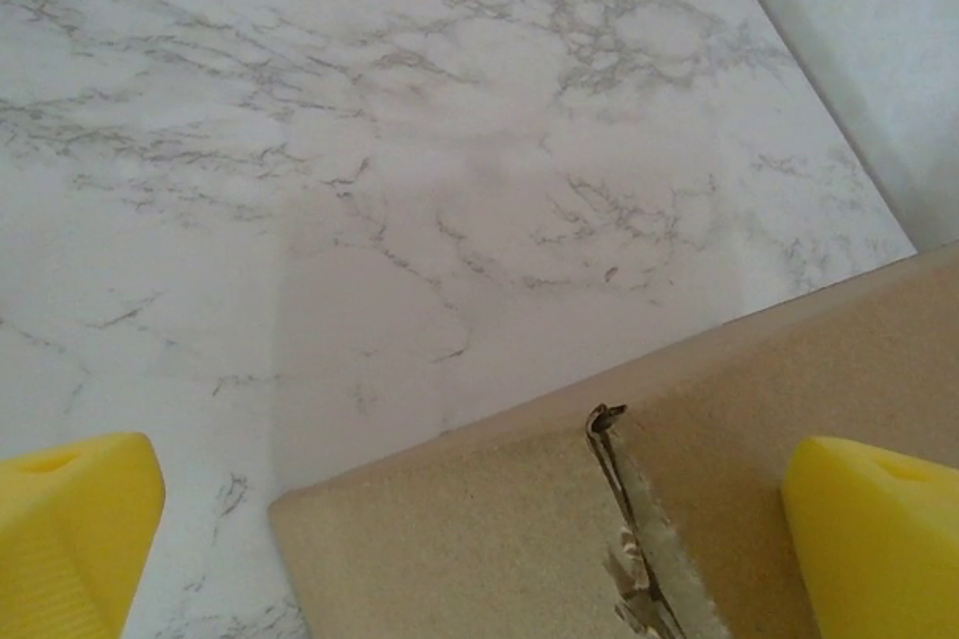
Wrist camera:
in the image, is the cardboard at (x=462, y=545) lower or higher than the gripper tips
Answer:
The cardboard at (x=462, y=545) is lower in the image.
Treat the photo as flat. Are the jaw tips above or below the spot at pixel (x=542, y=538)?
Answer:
In the photo, the jaw tips are above the spot at pixel (x=542, y=538).
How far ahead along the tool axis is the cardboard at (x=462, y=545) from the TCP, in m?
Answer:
Close to 0.010 metres.
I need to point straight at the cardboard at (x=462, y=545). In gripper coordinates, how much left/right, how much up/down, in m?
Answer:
Move 0.001 metres to the left and 0.031 metres down.
